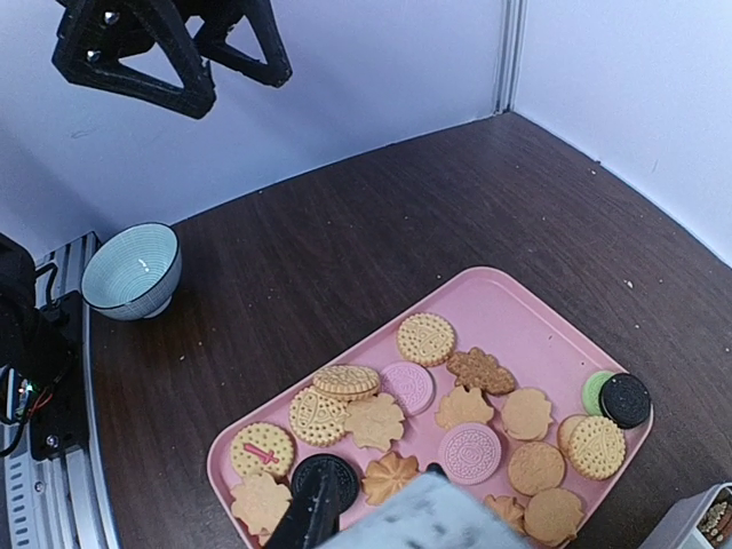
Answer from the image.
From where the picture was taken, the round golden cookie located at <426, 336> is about 31 cm away.
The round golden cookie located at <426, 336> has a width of 5 cm.
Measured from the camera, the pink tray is 33 cm away.
